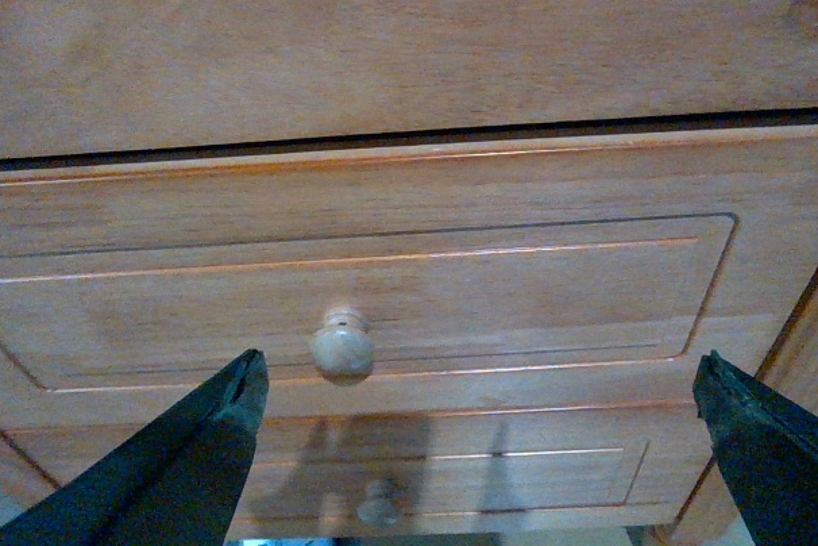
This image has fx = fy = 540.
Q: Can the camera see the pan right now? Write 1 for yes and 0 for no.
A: 0
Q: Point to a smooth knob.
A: (340, 349)
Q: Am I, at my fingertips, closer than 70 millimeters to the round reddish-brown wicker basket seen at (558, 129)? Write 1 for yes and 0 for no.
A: Not in frame
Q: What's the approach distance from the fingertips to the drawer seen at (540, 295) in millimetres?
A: Roughly 90 millimeters
